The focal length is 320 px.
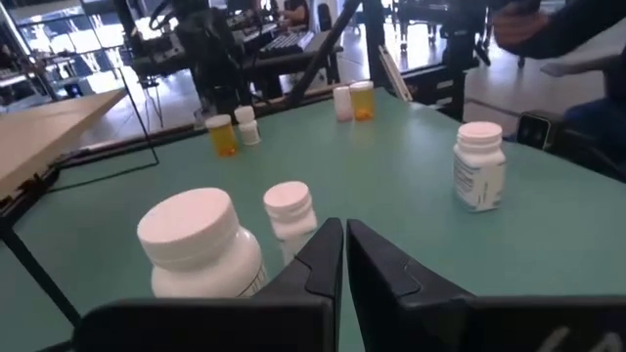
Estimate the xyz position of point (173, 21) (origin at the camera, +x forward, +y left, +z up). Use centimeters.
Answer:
(50.5, 22.9, 25.5)

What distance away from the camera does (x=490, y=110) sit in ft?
7.28

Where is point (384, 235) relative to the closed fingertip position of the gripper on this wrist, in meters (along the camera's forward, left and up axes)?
(0.218, -0.061, -0.039)

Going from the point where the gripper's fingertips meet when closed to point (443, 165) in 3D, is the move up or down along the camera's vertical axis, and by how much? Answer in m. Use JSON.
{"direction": "up", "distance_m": 0.037}

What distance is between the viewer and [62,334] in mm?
286

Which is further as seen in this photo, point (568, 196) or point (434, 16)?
point (434, 16)

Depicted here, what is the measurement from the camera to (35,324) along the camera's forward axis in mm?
303

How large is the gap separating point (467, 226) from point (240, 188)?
12.00 inches

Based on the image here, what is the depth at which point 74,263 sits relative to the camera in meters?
0.37

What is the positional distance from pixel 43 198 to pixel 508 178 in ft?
2.40

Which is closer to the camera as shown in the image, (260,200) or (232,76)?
(260,200)

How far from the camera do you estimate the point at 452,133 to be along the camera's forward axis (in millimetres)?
501

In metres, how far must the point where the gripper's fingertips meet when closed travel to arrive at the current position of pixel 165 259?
0.10

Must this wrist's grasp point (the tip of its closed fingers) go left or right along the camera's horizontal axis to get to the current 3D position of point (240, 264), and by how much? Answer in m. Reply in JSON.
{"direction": "left", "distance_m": 0.051}

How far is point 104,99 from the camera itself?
48.9 centimetres

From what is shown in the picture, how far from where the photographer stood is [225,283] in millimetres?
164

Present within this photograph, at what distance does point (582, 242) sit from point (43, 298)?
1.743 ft

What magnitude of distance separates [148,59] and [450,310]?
22.88 inches

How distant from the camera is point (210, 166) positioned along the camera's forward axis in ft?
1.80

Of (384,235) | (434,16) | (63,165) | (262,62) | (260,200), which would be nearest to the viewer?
(384,235)

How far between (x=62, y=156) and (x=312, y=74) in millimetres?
571

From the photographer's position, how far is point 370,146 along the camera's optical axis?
1.678 ft

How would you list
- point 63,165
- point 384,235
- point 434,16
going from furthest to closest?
point 434,16, point 63,165, point 384,235

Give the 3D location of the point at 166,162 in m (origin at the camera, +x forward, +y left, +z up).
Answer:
(0.599, 0.283, 0.031)

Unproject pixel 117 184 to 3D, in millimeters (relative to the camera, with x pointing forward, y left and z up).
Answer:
(554, 349, -9)

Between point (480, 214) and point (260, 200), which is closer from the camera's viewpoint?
point (480, 214)

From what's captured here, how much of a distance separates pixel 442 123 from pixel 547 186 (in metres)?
0.22
